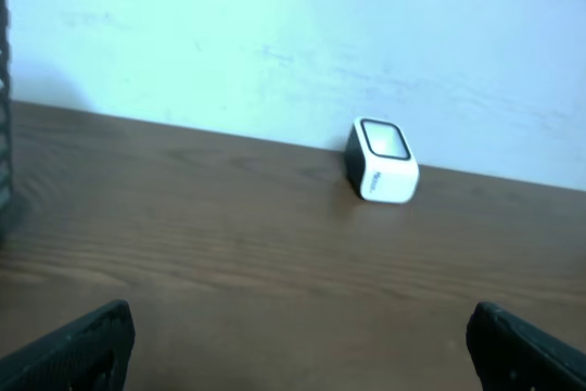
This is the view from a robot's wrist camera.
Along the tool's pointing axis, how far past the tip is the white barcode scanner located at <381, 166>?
40.3 cm
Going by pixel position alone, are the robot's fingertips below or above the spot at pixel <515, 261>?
below
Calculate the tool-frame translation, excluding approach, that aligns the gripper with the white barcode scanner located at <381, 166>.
right by 11.9 cm / down by 11.3 cm
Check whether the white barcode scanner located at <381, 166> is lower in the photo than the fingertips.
no
